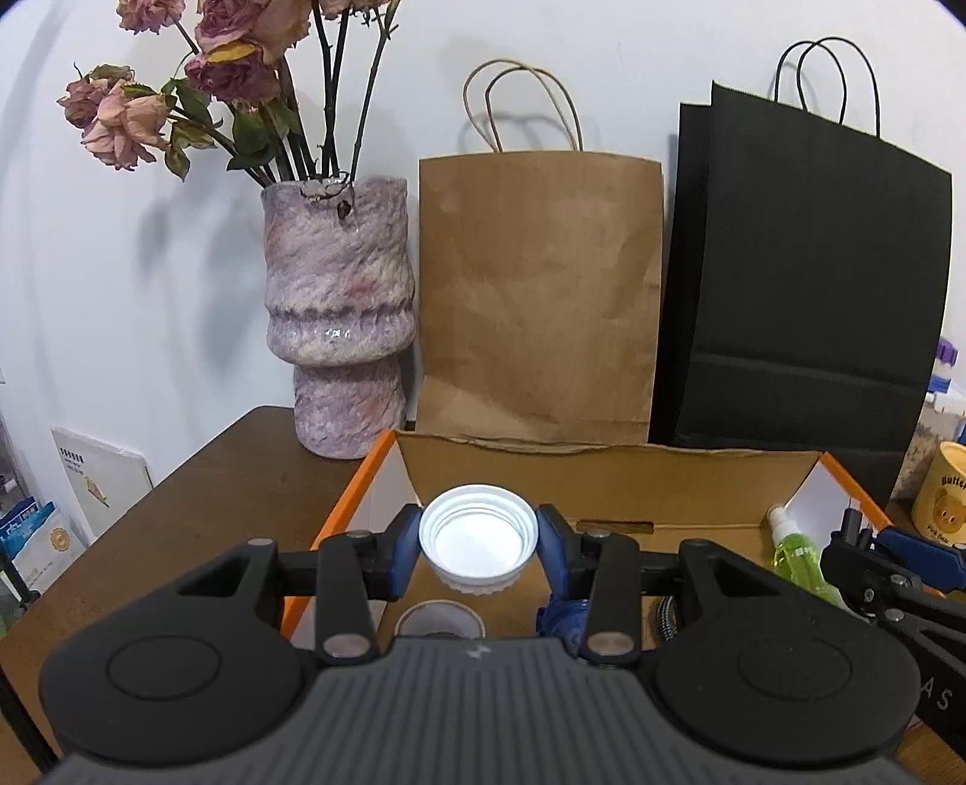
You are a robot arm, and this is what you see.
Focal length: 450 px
Set the gripper width for the white screw cap located at [479, 544]: how wide is it? Reply in plain English. In reality, the white screw cap located at [479, 544] is 3.4 centimeters wide.
In terms of depth, which comes first from the camera: the brown paper bag or the blue cap located at [559, 619]? Reply in plain English. For the brown paper bag versus the blue cap located at [559, 619], closer to the camera is the blue cap.
Depth-wise, which is further back, the wooden table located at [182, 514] or the small round lid? Reply in plain English. Ranking the wooden table and the small round lid by depth, the farther comes out as the wooden table.
Estimate depth: the orange-edged cardboard box. Reply in plain English. From the lens, the orange-edged cardboard box is about 23.3 centimeters away.
